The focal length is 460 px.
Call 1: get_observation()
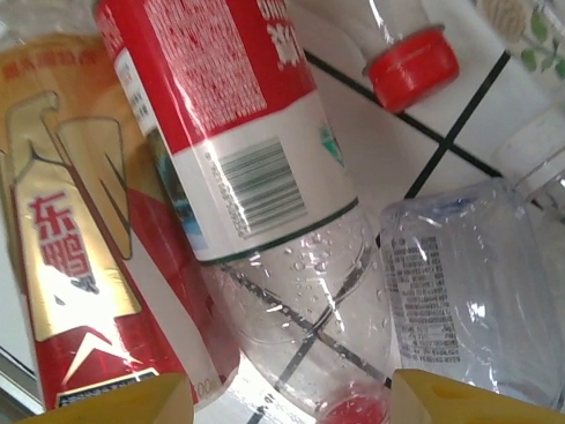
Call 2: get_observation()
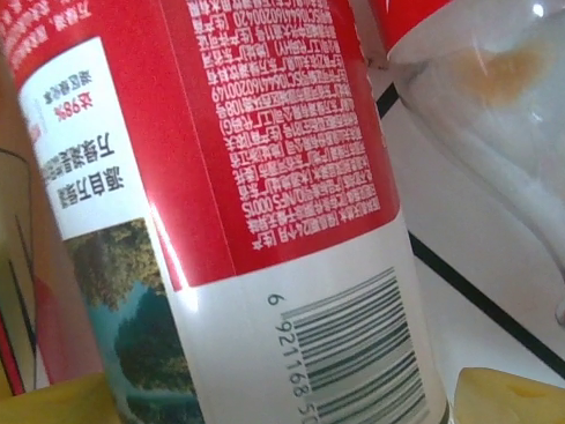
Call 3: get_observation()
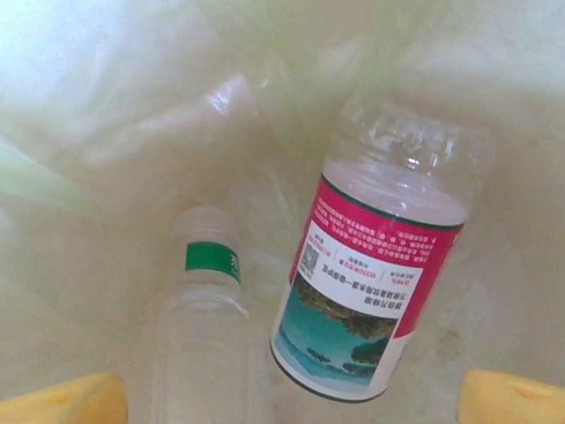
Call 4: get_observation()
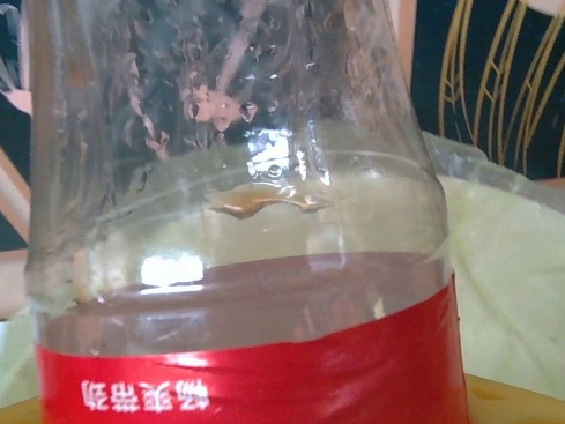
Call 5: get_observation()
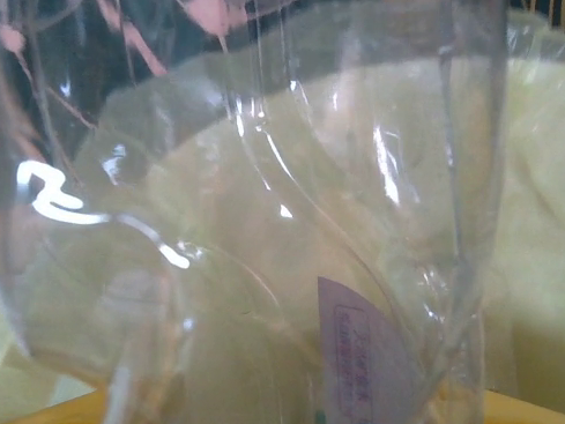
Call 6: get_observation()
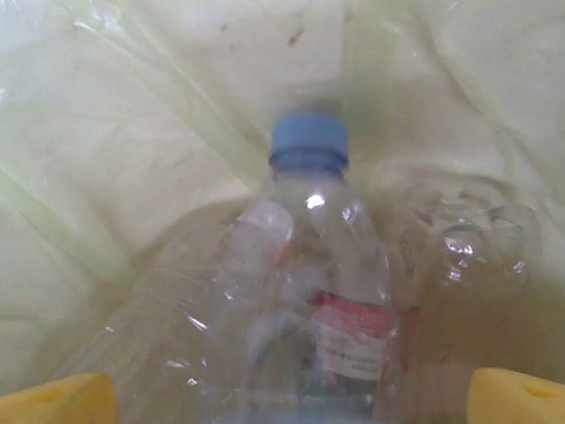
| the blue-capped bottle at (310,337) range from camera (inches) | 4.3 |
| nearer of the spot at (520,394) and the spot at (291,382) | spot at (520,394) |
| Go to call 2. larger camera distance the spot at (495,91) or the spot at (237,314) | spot at (495,91) |
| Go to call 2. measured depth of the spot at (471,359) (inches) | 4.8 |
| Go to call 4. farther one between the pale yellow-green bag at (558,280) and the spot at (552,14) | spot at (552,14) |
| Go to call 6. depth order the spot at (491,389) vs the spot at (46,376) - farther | spot at (46,376) |
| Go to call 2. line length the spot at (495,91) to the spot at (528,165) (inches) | 0.8 |
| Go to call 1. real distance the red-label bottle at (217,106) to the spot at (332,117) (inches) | 3.1 |
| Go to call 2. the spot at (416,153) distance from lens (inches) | 4.7 |
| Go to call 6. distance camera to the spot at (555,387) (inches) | 3.1 |
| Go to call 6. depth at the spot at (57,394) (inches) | 3.0 |
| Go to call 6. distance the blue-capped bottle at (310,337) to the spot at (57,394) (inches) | 2.2 |
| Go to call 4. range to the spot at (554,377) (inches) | 8.9 |
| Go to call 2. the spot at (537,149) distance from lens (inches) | 4.6 |
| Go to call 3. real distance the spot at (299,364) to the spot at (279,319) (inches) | 0.9 |
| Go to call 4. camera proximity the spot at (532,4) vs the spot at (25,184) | spot at (532,4) |
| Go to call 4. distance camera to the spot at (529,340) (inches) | 9.1 |
